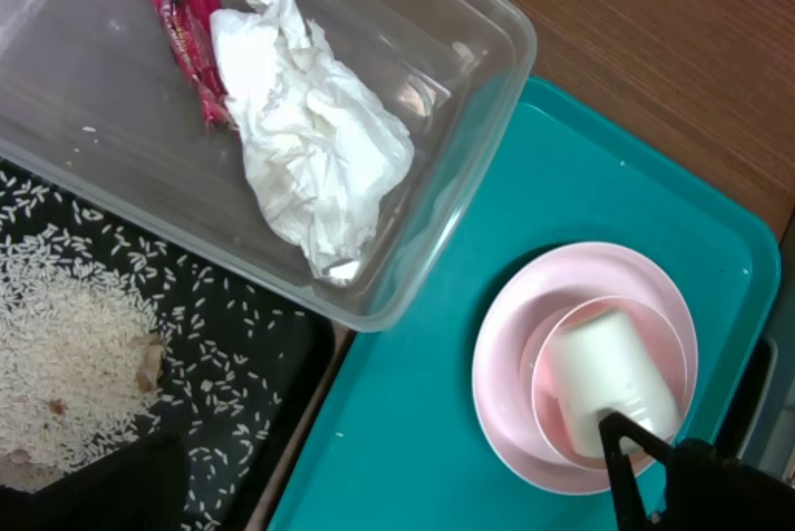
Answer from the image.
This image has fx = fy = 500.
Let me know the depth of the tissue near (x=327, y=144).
30.0cm.

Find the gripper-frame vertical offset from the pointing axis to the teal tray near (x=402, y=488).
22.0cm down.

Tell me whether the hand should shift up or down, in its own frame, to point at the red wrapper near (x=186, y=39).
Up.

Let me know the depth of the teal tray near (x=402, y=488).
35.9cm.

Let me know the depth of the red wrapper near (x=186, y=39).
27.3cm.

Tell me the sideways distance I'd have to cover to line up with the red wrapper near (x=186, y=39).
13.4cm left.

